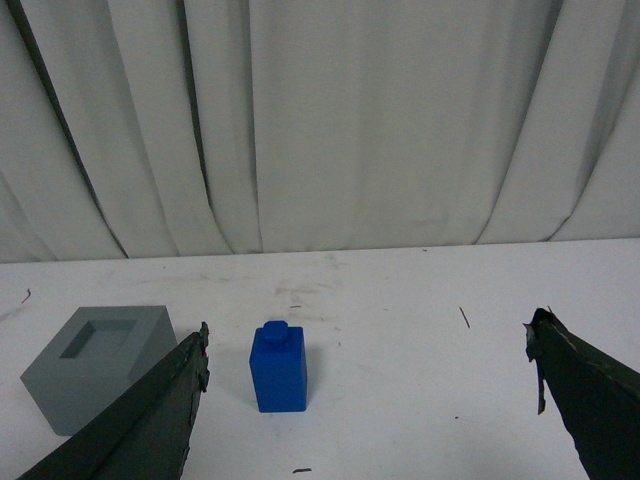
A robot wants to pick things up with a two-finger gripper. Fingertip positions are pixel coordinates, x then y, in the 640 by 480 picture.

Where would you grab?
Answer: [[242, 356], [315, 354]]

